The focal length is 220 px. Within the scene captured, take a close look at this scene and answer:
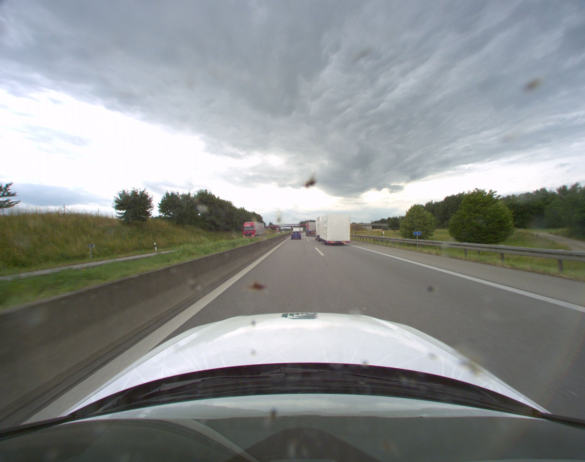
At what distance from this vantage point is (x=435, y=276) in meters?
6.84

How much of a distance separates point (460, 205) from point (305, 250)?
67.0 ft

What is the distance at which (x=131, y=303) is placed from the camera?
11.4 feet

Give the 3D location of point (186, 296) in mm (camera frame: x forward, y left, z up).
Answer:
(4803, 2423, -1456)

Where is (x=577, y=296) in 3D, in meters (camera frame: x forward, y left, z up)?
(4.63, -5.93, -1.40)

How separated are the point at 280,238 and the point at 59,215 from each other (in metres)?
24.5

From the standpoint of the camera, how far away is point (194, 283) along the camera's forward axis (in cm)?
540

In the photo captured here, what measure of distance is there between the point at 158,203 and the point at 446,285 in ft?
162

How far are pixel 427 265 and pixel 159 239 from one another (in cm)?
3439

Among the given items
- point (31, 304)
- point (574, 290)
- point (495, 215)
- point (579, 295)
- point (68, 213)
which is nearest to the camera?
point (31, 304)

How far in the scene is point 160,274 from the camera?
14.1 ft

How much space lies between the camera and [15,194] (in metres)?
21.7

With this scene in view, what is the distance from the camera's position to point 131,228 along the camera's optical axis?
97.4 feet

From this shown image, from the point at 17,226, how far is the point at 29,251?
12.2 ft

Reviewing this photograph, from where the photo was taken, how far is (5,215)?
18.7 metres

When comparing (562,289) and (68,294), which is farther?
(562,289)

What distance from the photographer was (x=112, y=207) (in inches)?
1235

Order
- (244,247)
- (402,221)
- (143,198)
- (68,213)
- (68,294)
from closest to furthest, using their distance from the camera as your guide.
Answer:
(68,294)
(244,247)
(68,213)
(143,198)
(402,221)

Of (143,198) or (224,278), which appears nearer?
(224,278)

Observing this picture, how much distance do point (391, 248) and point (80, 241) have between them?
2856 centimetres

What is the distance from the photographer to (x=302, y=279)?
21.9 feet

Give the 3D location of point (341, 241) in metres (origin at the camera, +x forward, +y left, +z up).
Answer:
(19.89, -4.04, -1.06)
